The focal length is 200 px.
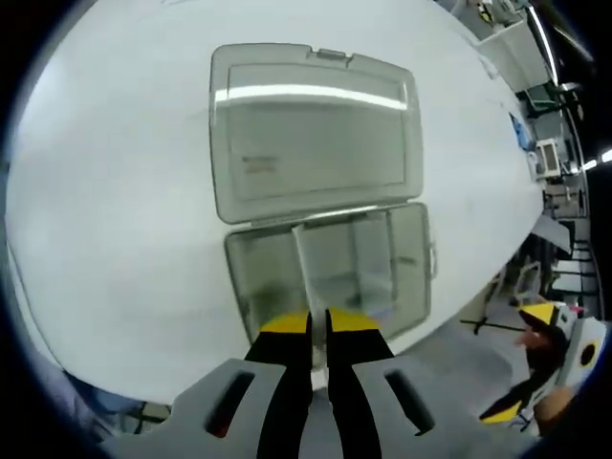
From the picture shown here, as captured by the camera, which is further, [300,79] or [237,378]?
[300,79]

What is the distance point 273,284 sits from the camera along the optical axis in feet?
0.542

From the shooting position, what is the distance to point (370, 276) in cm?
18.8

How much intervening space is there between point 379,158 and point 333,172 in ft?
0.138

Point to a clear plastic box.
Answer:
(406,273)

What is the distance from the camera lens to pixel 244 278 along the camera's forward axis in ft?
0.515

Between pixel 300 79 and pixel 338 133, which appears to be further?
pixel 338 133

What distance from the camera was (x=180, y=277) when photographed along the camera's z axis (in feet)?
0.462

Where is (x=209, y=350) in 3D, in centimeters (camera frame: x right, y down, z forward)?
(-10.0, 12.2, 14.6)

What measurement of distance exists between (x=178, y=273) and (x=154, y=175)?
0.088 m

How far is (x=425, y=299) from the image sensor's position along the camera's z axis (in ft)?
0.538

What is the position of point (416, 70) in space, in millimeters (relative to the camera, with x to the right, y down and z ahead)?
(169, -252, 235)

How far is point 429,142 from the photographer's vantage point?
0.757 feet

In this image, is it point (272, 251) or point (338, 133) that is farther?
point (272, 251)

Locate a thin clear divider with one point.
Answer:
[306,273]

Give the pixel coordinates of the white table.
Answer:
(115, 191)

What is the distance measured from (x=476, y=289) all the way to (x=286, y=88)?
1.394 feet

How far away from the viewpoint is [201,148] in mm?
147

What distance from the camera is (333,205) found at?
5.42 inches

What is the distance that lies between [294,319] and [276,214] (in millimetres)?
63
